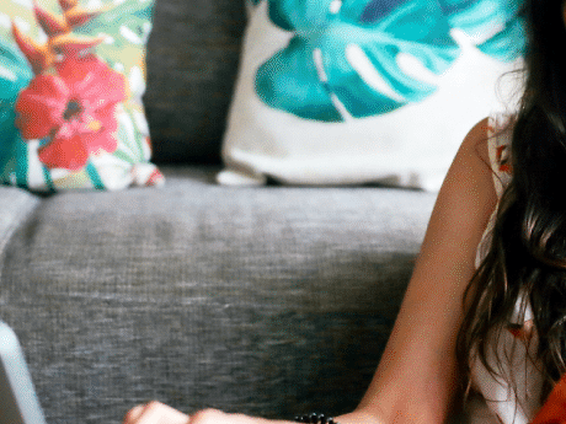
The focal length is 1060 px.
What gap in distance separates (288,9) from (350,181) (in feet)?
0.96

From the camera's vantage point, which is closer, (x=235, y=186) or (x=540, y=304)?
(x=540, y=304)

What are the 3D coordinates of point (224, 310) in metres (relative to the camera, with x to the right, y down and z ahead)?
(-0.07, 0.11, 1.23)

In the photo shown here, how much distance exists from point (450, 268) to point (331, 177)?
594 mm

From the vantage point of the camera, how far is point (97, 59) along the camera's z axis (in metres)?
1.69

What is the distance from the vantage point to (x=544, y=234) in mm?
1045

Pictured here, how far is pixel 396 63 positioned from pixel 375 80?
0.04 metres

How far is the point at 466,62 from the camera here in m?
1.64

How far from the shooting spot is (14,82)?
5.44 feet

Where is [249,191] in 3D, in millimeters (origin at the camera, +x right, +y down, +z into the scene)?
(-49, -32, 1600)

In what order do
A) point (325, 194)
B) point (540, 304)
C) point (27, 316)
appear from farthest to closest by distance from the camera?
point (325, 194)
point (27, 316)
point (540, 304)

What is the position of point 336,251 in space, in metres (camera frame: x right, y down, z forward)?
(0.07, 0.05, 1.28)

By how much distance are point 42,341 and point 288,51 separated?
657 millimetres

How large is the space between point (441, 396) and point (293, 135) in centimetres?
72

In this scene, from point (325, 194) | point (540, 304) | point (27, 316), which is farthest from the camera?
point (325, 194)

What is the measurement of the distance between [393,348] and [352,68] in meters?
0.69

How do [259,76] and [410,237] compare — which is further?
[259,76]

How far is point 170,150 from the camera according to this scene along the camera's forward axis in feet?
6.17

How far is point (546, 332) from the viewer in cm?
102

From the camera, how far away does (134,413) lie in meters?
0.67

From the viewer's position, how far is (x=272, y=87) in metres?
1.67

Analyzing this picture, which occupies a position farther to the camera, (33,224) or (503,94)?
(503,94)

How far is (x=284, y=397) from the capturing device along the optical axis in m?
1.25
